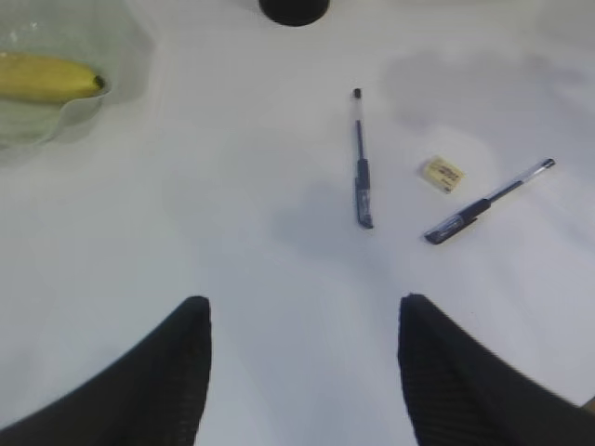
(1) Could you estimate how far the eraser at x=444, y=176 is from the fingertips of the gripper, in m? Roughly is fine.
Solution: 0.33 m
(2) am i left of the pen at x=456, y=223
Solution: Yes
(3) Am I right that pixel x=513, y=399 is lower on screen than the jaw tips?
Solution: Yes
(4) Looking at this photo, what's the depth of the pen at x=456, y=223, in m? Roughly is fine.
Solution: 0.40 m
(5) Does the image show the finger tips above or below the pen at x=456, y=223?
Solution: Below
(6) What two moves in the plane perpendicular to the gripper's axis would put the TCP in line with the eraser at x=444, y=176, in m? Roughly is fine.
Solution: Right by 0.13 m and down by 0.05 m
